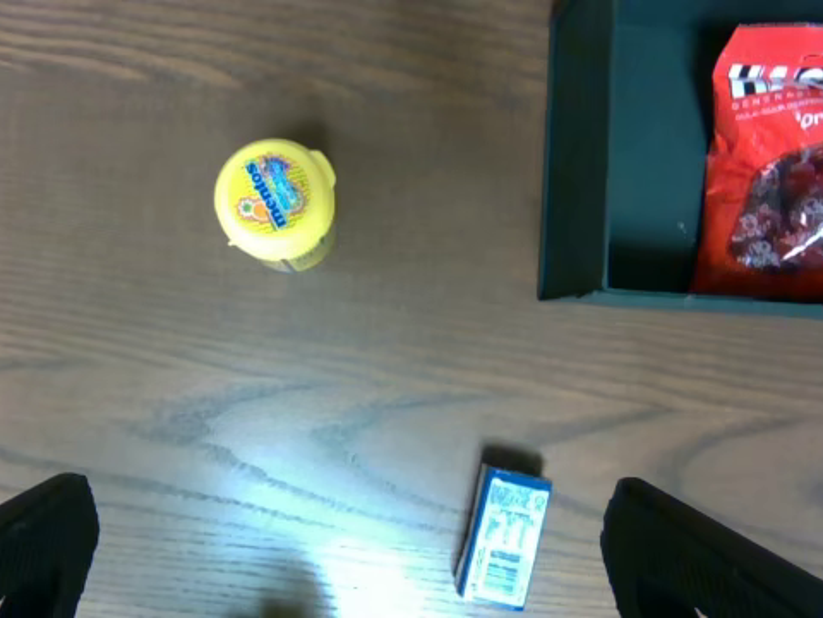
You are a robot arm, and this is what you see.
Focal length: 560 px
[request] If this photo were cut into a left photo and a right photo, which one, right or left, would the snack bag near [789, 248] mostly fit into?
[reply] right
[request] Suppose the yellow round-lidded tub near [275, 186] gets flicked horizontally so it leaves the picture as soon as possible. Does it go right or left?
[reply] left
